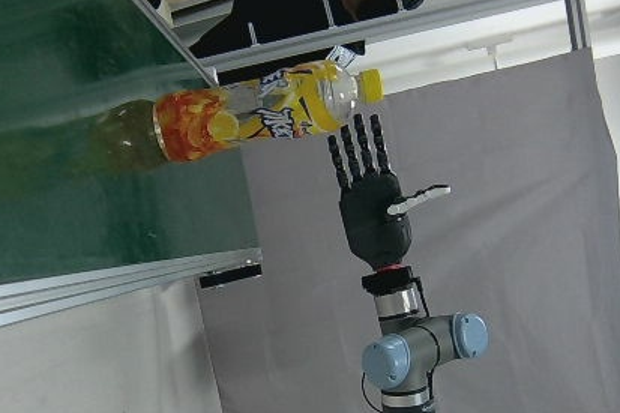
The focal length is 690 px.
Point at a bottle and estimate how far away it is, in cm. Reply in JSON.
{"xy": [303, 99], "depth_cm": 67.1}
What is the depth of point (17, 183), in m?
0.347
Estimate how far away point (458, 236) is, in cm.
149.9
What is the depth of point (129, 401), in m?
1.021
